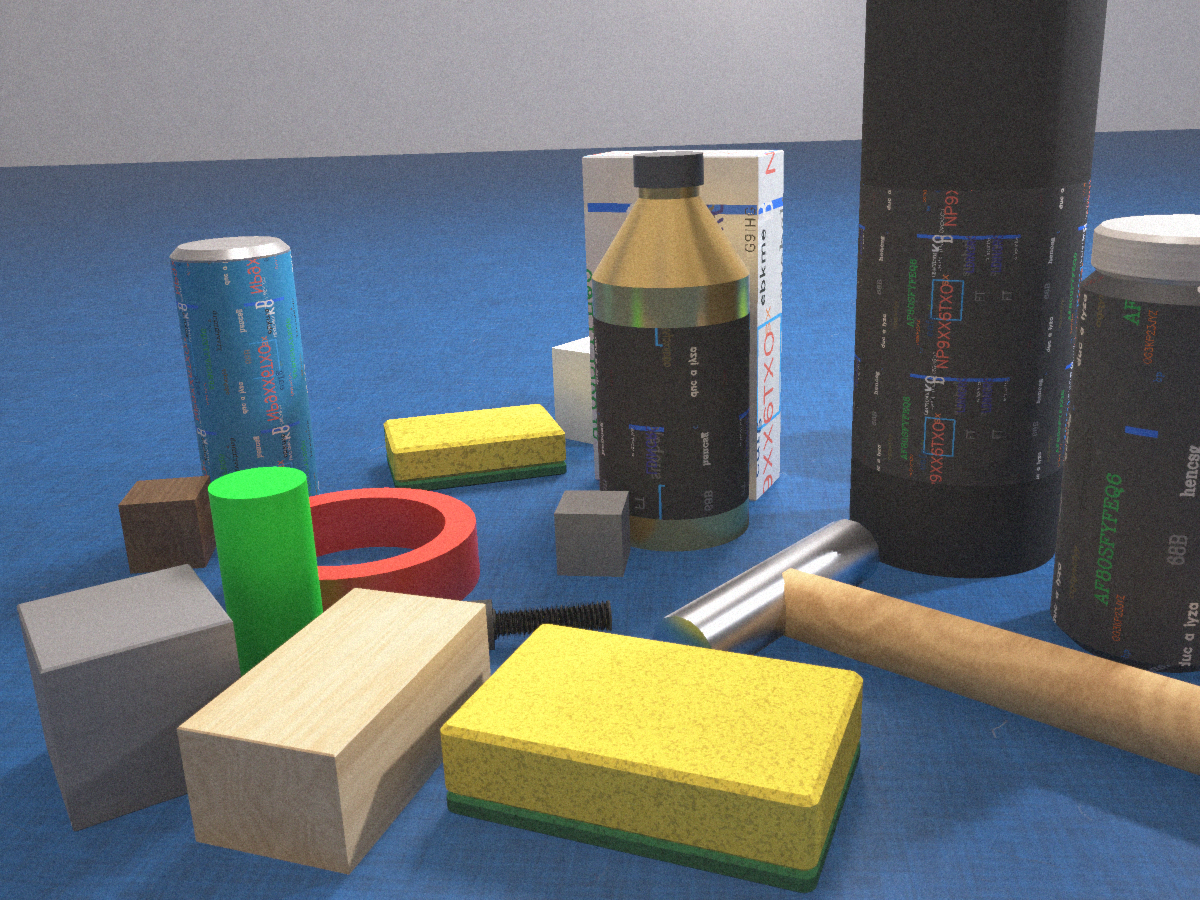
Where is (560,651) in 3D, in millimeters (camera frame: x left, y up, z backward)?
(12, -63, -359)

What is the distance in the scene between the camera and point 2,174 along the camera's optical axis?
3.28 meters

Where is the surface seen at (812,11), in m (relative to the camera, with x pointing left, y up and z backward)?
(-0.606, 1.251, -3.261)

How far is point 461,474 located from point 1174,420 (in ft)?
1.13

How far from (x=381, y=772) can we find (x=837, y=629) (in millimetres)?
165

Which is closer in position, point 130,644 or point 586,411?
point 130,644

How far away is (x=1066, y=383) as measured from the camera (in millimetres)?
457

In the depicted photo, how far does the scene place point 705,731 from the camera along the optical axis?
1.026 feet

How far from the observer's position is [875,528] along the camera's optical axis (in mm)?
483

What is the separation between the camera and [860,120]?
10.956ft

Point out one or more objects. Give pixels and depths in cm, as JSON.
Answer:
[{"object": "bottle", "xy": [673, 363], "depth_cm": 47.7}, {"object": "block", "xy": [333, 728], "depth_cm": 30.5}]

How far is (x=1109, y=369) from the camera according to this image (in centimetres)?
36.9

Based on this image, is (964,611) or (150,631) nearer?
(150,631)

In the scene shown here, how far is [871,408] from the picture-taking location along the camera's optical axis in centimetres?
47.2

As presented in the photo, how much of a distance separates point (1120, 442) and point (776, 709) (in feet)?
0.49

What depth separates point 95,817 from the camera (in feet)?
1.08

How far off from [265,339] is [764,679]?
29.2 cm

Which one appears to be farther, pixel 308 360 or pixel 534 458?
pixel 308 360
